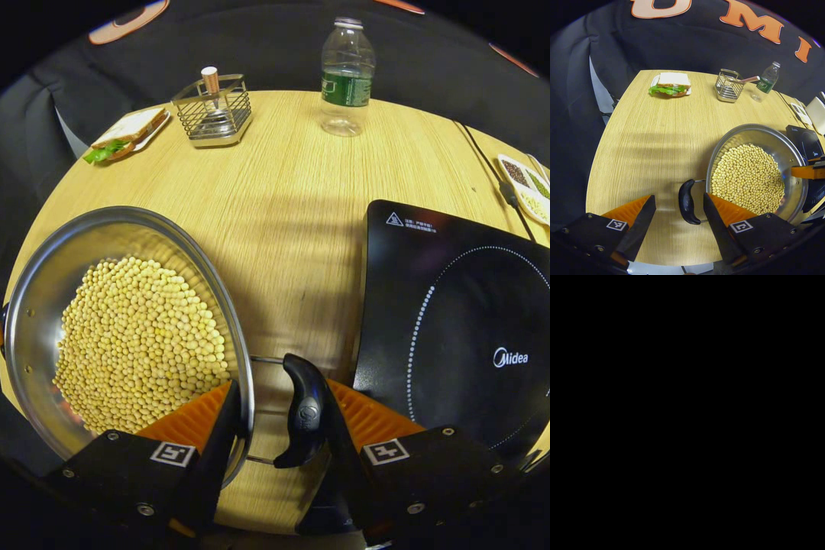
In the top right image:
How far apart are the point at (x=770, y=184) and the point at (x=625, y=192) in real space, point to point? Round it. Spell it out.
Thirty-three centimetres
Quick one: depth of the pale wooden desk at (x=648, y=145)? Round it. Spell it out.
Twenty-seven centimetres
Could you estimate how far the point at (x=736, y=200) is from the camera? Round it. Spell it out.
Twenty centimetres
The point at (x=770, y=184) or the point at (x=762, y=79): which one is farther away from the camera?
The point at (x=762, y=79)
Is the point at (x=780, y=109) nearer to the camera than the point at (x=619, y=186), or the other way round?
The point at (x=619, y=186)
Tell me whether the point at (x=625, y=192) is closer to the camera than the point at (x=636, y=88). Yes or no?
Yes
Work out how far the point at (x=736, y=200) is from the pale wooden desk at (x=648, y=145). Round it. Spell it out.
Twenty-three centimetres
